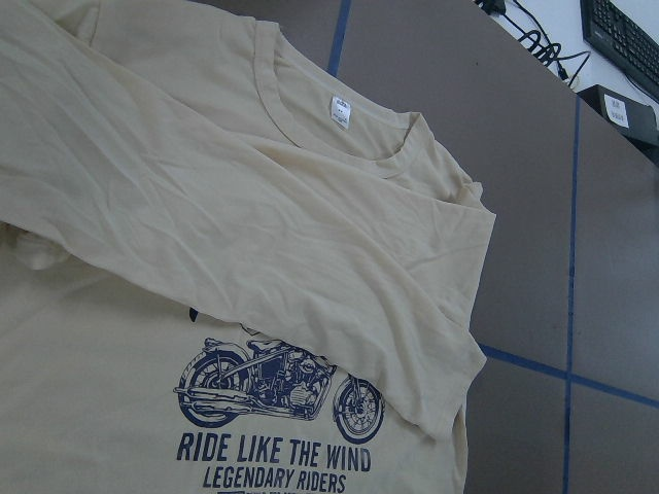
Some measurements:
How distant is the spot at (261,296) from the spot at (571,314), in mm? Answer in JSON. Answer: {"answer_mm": 432}
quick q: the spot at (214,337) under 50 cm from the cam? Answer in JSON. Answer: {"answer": true}
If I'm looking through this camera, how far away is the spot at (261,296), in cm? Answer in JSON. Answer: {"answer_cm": 34.3}
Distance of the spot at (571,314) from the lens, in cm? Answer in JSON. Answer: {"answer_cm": 59.3}
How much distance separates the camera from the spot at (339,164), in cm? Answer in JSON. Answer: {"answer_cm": 40.3}
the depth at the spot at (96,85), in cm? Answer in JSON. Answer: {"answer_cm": 30.4}
